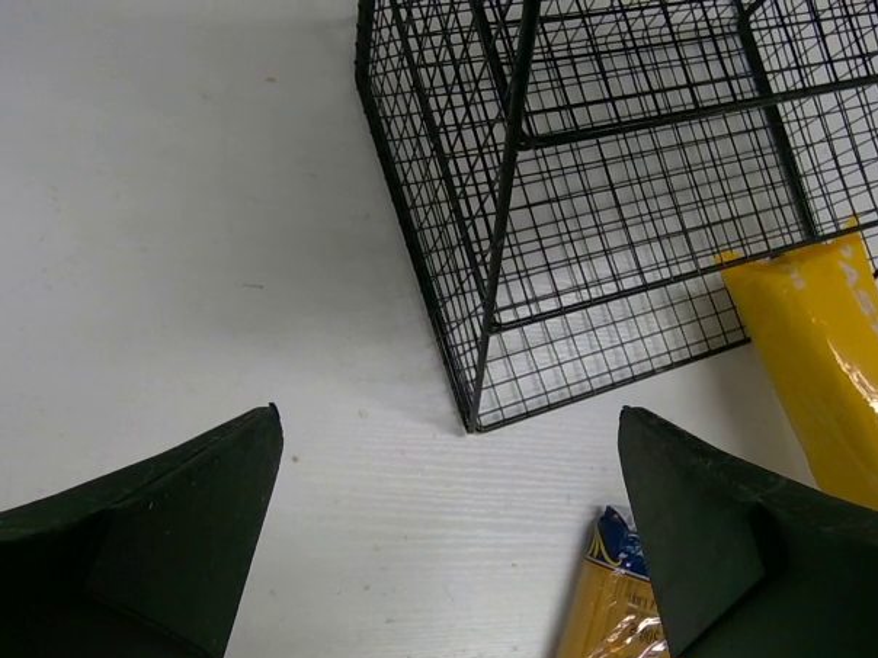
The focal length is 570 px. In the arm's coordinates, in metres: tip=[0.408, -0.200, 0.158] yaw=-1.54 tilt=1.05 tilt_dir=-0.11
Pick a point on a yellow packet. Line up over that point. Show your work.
Yellow packet: pixel (808, 304)
Going straight down, the gripper lands at: (390, 429)
Gap right in the picture ≈ 0.196 m
Gap up in the picture ≈ 0.059 m
Picture right, in the arm's axes = (cos(yaw), sin(yaw)) = (cos(-1.54), sin(-1.54)) = (0.031, -1.000)
Picture up, in the arm's axes = (-sin(yaw), cos(yaw)) = (1.000, 0.031)
Move = gap right × picture right + gap up × picture up = 0.196 × (0.031, -1.000) + 0.059 × (1.000, 0.031) = (0.065, -0.194) m
Target = tip + move = (0.408, -0.200) + (0.065, -0.194) = (0.473, -0.394) m
Length of the move = √(0.065² + (-0.194)²) = 0.205 m
Lined up already (within 0.02 m)? 0.205 ≥ 0.02, so no
